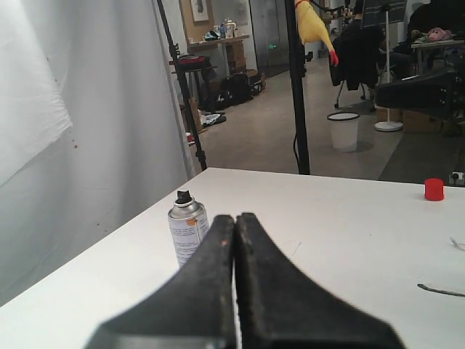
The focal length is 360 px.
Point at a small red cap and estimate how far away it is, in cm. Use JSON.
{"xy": [434, 189], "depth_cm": 71.6}
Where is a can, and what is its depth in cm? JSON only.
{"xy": [187, 234], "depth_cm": 53.4}
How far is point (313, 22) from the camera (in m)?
1.071
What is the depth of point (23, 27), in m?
0.838
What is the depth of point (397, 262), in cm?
56.2
